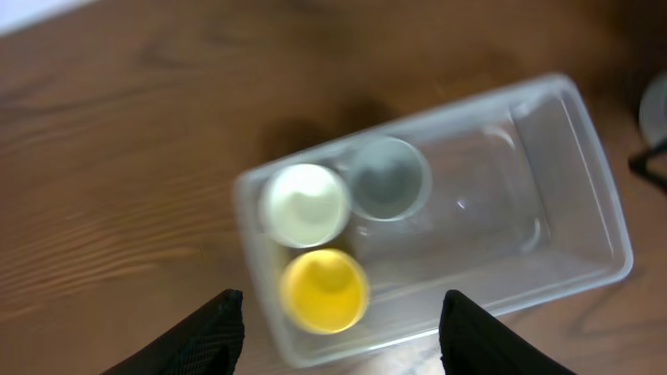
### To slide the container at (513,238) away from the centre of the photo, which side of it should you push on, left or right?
left

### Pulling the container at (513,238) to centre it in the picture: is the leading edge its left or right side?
left

